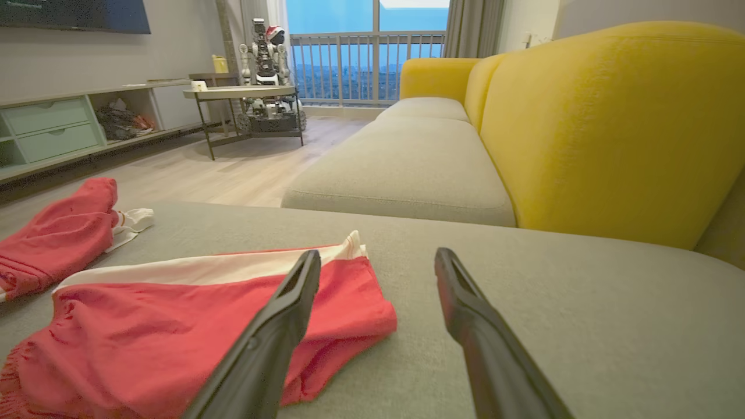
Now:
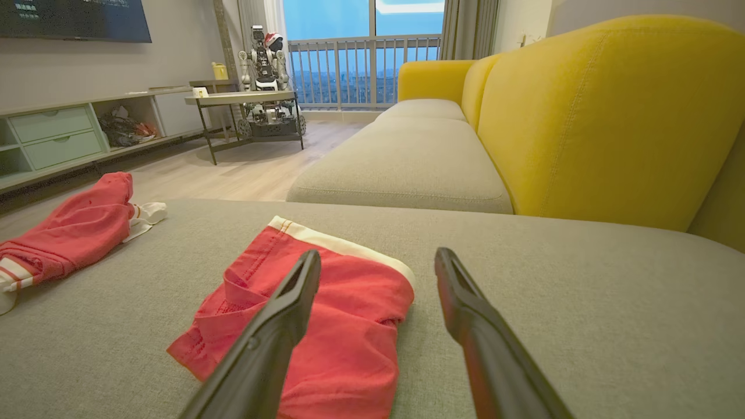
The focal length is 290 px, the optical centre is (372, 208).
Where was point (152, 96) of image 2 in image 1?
[150, 89]
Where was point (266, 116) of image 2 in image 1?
[266, 111]
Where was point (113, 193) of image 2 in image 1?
[95, 200]
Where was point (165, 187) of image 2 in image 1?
[161, 182]
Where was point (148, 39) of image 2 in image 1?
[147, 30]
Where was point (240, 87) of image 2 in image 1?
[240, 81]
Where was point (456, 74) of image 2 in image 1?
[459, 72]
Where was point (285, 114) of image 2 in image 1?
[285, 109]
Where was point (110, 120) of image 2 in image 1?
[107, 113]
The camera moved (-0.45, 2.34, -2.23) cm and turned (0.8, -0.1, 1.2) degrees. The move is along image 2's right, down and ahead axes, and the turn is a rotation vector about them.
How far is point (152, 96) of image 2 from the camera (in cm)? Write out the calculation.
Same point in image 1: (150, 89)
Lens distortion: small
With the camera's turn undone = (150, 89) rotated by (-0.8, 0.1, -1.2) degrees = (150, 98)
Shift in x = 150 - 152 = -2 px, too small to triangulate
Estimated depth: about 209.4 cm
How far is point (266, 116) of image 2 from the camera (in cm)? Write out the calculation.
Same point in image 1: (266, 111)
Lens distortion: small
With the camera's turn undone = (266, 111) rotated by (-0.8, 0.1, -1.2) degrees = (265, 118)
Shift in y = 118 - 116 = 2 px, too small to triangulate
Estimated depth: about 282.6 cm
